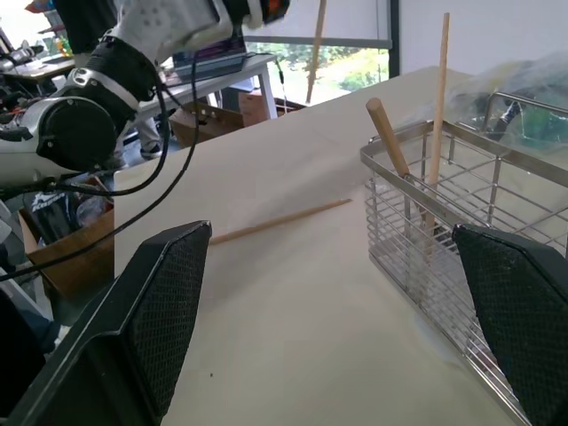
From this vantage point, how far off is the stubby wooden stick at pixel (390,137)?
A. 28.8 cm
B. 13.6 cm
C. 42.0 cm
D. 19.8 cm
D. 19.8 cm
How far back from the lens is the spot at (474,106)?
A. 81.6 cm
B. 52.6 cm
B. 52.6 cm
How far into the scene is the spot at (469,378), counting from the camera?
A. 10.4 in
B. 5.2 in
A. 10.4 in
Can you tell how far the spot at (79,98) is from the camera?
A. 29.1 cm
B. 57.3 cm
A. 29.1 cm
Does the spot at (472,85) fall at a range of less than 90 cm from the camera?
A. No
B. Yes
B. Yes
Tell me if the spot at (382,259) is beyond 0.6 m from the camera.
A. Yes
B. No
B. No
